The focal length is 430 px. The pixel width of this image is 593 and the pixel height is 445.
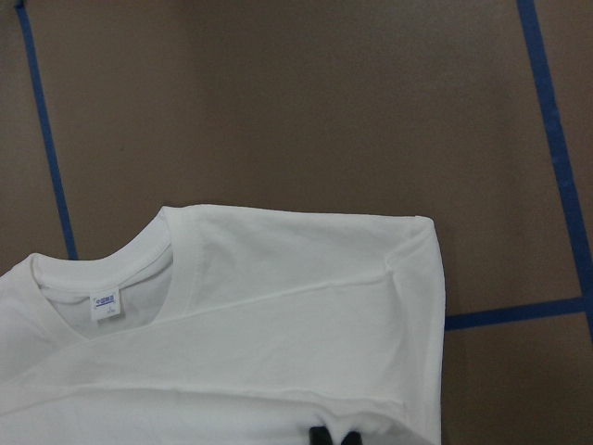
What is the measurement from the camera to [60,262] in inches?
15.04

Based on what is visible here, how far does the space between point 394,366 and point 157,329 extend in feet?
0.635

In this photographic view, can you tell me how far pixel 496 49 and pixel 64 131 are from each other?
35.4cm

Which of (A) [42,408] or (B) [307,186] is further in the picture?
(A) [42,408]

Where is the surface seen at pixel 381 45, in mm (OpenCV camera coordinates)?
(60, -125, 306)

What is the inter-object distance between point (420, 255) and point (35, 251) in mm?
337

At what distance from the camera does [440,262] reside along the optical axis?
295 mm

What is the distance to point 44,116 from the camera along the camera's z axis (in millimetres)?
385

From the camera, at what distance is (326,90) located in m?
0.317

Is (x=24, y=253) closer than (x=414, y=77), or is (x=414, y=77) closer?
(x=414, y=77)

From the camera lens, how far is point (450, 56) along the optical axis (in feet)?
0.965

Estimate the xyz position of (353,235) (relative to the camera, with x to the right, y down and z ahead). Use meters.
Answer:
(0.041, 0.011, 0.312)

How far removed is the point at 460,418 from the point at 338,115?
232 mm

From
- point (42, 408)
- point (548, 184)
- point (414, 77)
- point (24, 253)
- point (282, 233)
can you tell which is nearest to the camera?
point (548, 184)

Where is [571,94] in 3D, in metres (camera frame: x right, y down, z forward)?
(0.177, -0.082, 0.276)

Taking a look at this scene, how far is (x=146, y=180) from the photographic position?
35.9 centimetres

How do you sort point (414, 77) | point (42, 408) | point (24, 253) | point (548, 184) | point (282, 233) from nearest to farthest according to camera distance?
point (548, 184) < point (414, 77) < point (282, 233) < point (42, 408) < point (24, 253)

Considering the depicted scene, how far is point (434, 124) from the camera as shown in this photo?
298 mm

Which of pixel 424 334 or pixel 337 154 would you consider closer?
pixel 424 334

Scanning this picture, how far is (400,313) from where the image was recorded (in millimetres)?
300

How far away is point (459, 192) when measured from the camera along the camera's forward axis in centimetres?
29.5

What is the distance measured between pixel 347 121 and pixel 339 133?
10mm

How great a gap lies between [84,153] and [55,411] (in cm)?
22.1
